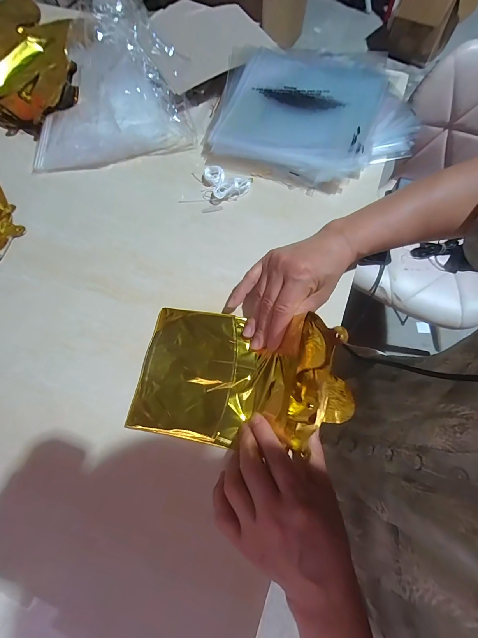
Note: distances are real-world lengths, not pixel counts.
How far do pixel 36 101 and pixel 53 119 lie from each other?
8.6 centimetres

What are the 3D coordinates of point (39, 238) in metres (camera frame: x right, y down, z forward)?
(-0.263, -0.107, 0.377)

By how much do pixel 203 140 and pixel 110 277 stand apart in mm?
252

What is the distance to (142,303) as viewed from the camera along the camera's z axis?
0.34 m

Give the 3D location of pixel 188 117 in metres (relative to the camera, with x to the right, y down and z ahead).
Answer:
(-0.078, -0.311, 0.441)

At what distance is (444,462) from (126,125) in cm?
53.9

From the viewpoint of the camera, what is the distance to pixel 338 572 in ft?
0.72

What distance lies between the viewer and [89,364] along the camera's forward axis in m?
0.31

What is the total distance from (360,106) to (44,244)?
477 mm

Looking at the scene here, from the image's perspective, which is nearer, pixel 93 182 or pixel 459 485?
pixel 459 485

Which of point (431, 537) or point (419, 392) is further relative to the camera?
point (419, 392)

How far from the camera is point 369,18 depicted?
185.3cm

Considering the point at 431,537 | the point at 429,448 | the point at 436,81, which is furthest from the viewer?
the point at 436,81

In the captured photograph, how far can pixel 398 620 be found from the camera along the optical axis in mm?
214

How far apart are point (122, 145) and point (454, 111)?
0.77 metres

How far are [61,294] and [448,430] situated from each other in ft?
1.38

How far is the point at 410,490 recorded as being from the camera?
243mm

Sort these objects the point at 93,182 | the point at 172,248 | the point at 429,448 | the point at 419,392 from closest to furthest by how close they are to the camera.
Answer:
the point at 429,448 < the point at 419,392 < the point at 172,248 < the point at 93,182

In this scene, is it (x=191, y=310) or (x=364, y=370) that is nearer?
(x=191, y=310)

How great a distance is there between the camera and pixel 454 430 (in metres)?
0.23

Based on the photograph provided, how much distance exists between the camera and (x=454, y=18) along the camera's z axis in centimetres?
142.3

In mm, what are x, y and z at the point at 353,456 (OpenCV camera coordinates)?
(141, 169, 351)

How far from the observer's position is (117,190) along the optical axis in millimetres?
397
